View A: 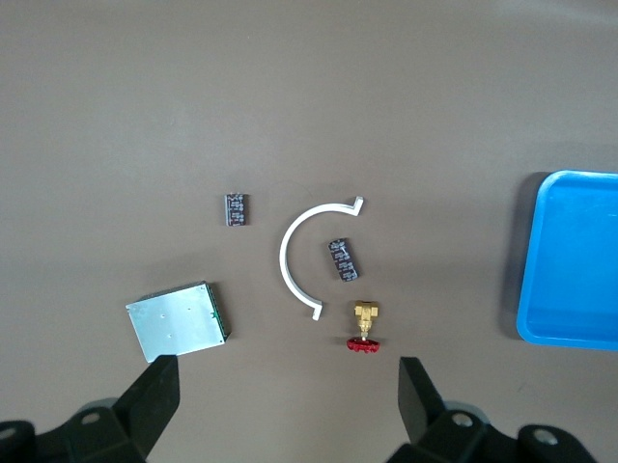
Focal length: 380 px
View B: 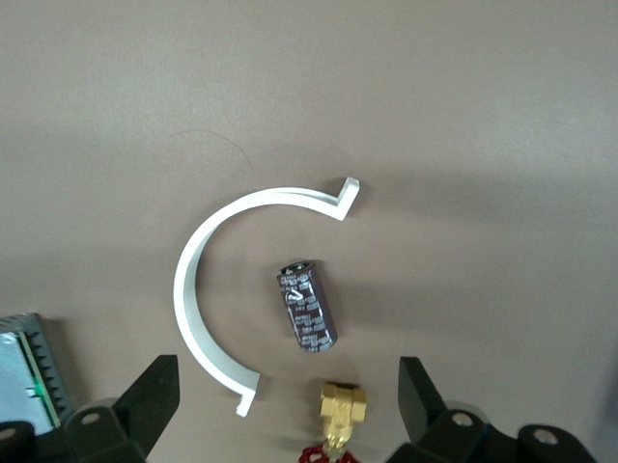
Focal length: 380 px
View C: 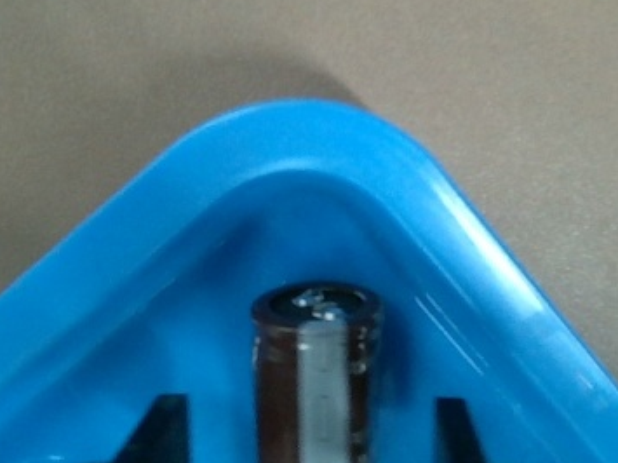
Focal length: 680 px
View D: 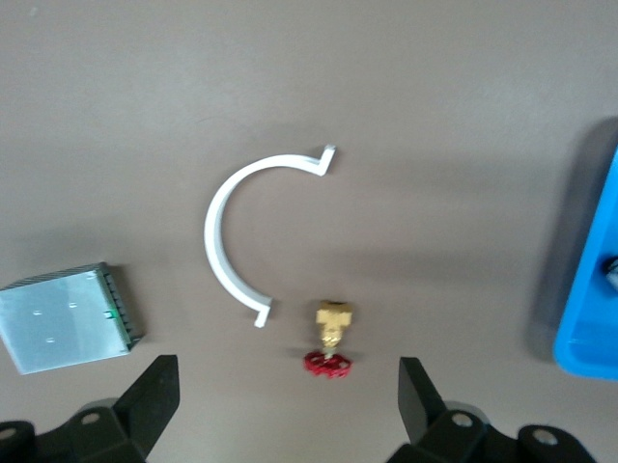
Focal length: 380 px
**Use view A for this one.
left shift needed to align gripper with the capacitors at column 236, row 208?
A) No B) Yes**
B

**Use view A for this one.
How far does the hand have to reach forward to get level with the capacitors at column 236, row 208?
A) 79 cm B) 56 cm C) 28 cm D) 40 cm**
D

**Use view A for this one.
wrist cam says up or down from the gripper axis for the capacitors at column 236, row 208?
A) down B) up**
B

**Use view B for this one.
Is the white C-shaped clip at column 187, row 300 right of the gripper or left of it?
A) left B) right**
A

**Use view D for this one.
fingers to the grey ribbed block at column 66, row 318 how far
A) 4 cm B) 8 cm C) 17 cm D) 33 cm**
D

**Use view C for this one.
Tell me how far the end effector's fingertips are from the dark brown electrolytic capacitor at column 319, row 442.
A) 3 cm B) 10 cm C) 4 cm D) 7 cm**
A

